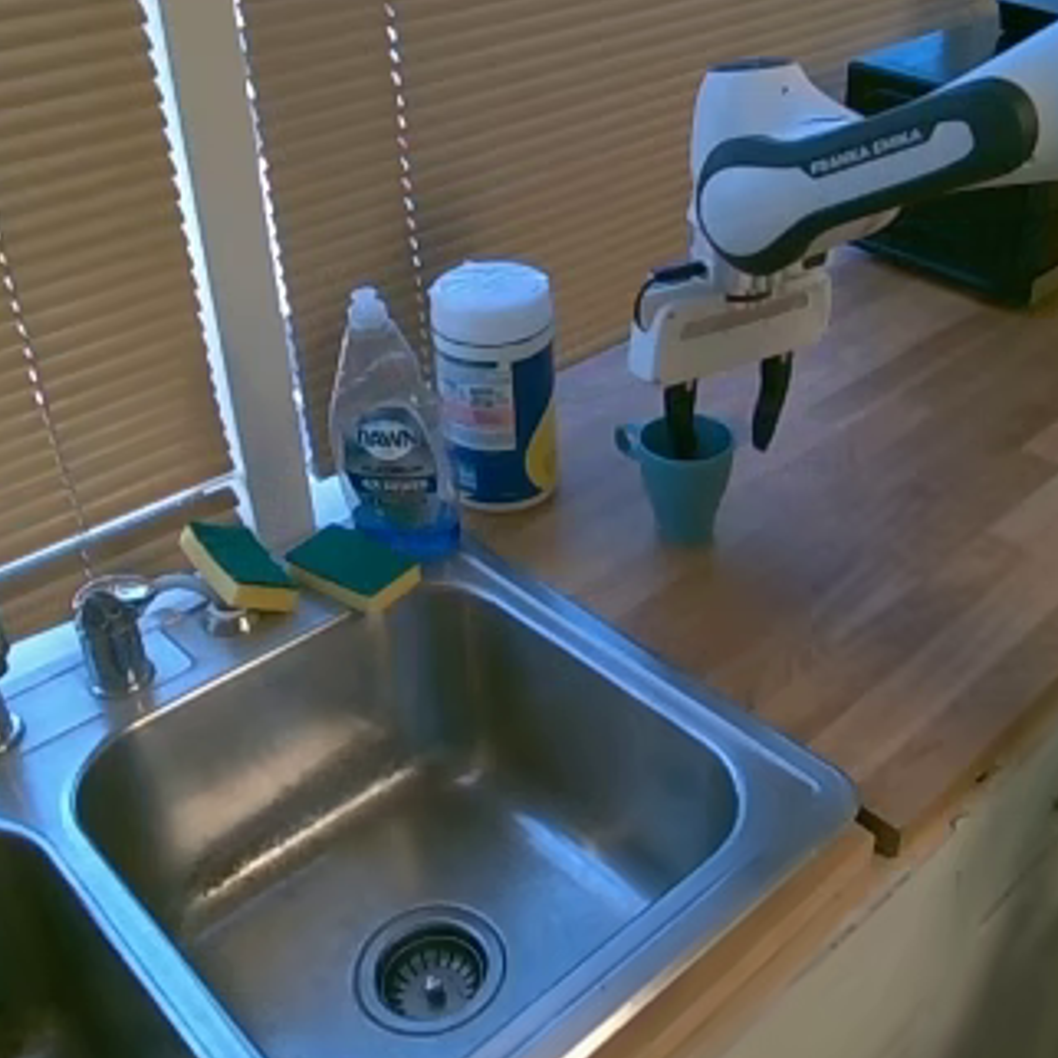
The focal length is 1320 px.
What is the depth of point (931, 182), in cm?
83.8
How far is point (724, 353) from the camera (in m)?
1.108
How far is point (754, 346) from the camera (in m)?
1.125
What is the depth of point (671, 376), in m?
1.085
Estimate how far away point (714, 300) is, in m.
1.079
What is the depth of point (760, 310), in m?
1.117
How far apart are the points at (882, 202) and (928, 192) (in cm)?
3.2
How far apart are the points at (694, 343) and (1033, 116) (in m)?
0.359
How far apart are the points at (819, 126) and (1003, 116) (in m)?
0.187
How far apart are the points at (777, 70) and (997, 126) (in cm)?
23.8
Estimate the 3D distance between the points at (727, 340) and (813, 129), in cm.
21.1
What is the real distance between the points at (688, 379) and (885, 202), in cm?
29.0
